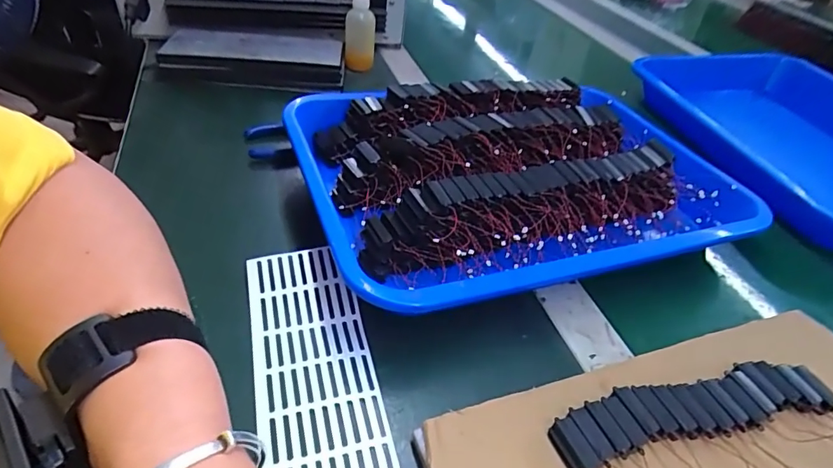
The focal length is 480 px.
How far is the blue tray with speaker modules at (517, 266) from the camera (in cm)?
40.6
